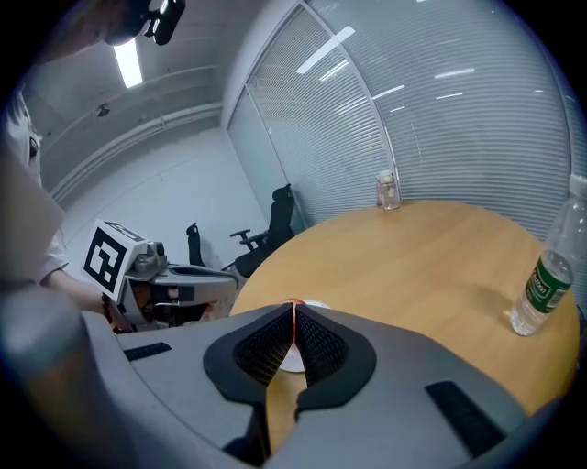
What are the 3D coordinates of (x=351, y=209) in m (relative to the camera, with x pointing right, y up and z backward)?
(0.455, 0.201, -1.059)

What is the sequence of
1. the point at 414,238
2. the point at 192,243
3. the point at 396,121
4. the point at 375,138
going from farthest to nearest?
the point at 192,243
the point at 375,138
the point at 396,121
the point at 414,238

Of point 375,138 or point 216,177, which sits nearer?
point 375,138

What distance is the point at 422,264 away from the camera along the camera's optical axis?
0.249 meters

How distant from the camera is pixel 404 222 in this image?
17.05 inches

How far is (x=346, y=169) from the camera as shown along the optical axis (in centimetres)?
92.0

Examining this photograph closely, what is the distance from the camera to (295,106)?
90.0cm

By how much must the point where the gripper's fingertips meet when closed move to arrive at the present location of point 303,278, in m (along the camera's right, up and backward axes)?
(0.030, -0.075, -0.280)

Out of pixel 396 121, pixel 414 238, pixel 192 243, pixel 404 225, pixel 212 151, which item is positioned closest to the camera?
pixel 414 238

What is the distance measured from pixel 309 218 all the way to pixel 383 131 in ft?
3.547

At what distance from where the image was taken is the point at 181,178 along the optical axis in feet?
5.766

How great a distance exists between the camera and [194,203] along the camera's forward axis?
6.290 feet

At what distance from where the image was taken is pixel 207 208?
2023mm

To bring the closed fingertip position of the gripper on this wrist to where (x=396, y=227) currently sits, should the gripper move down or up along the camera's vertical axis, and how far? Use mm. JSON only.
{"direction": "up", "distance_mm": 77}

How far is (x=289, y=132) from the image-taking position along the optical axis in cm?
109.7

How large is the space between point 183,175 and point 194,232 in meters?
1.004

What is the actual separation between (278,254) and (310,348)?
525 millimetres

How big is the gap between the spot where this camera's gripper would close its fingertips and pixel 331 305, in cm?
20.7

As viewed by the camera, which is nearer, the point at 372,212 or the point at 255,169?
the point at 372,212

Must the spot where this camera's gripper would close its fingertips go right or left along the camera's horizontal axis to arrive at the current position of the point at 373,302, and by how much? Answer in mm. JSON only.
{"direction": "right", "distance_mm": 160}

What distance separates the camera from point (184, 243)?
1902 millimetres

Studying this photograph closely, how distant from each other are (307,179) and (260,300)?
1.159m

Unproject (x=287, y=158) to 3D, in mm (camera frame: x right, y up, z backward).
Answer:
(-75, 772, -1295)

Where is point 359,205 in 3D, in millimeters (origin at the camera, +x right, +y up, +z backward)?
(488, 219, -992)

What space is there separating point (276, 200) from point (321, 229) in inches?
39.86

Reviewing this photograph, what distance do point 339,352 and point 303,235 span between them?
636 mm
